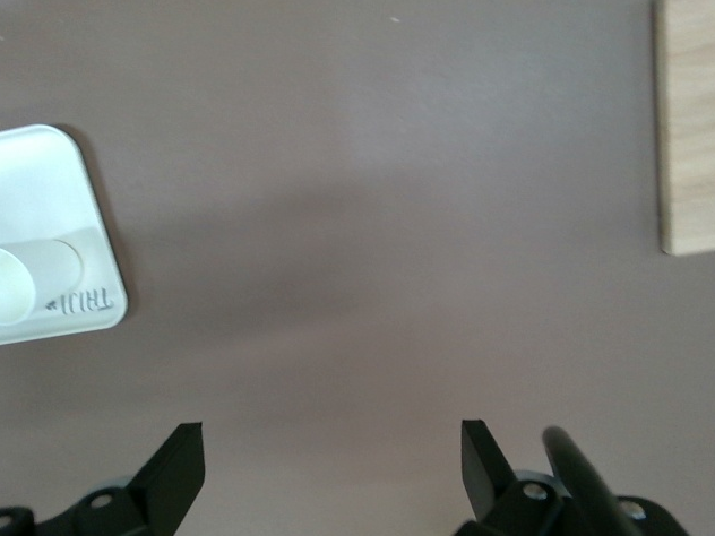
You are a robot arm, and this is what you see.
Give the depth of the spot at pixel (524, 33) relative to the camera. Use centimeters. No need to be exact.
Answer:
40 cm
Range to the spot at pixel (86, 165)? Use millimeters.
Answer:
454 mm
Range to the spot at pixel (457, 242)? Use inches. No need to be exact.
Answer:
18 in
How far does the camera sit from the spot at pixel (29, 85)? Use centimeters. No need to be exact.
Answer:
44 cm
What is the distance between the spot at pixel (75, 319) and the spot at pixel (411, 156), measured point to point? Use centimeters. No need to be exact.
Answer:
41 cm
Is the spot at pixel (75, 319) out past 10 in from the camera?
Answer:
yep
